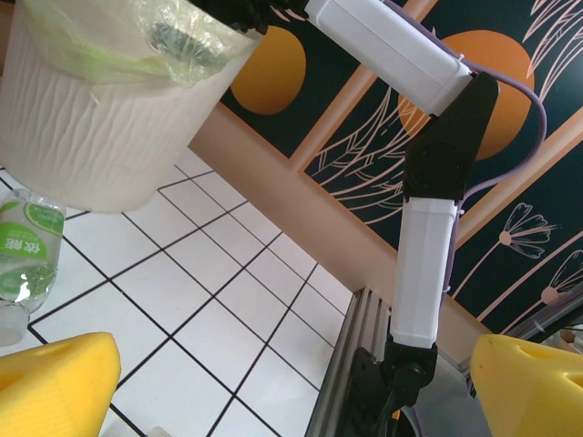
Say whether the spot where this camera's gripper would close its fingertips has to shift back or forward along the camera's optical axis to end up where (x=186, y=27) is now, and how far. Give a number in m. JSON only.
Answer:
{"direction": "forward", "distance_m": 0.235}

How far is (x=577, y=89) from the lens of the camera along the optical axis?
60.2cm

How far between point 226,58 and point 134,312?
0.300 meters

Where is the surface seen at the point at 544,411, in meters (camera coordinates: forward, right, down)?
(0.070, 0.050, 0.037)

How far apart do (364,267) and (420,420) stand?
0.328 meters

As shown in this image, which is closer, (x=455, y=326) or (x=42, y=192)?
(x=42, y=192)

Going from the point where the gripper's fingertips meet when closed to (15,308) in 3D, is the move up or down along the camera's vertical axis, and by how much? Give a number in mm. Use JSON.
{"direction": "down", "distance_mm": 42}

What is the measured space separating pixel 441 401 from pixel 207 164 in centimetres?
68.8

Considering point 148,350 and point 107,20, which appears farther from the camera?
point 148,350

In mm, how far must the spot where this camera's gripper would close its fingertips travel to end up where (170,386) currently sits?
339

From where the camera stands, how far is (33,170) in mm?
430

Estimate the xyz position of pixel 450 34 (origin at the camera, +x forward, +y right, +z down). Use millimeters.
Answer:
(632, 285, -330)

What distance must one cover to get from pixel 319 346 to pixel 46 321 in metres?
0.373

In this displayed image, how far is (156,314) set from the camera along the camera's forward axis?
430 millimetres

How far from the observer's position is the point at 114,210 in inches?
19.71

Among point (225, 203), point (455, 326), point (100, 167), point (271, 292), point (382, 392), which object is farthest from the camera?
point (455, 326)

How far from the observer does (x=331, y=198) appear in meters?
0.792

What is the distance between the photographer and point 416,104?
382 mm

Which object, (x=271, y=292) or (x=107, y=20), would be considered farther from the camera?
(x=271, y=292)

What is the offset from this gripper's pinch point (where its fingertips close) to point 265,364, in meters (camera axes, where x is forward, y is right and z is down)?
(0.383, -0.034, 0.157)

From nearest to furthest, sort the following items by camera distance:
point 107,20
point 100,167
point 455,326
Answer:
point 107,20 → point 100,167 → point 455,326

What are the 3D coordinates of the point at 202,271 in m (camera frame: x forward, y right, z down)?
(0.533, -0.129, 0.076)

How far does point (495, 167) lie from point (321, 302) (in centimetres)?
41.5

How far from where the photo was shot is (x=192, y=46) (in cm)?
34.1

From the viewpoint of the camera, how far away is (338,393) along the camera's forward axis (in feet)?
1.665

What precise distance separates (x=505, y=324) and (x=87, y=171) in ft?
2.697

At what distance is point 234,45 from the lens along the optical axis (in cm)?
36.5
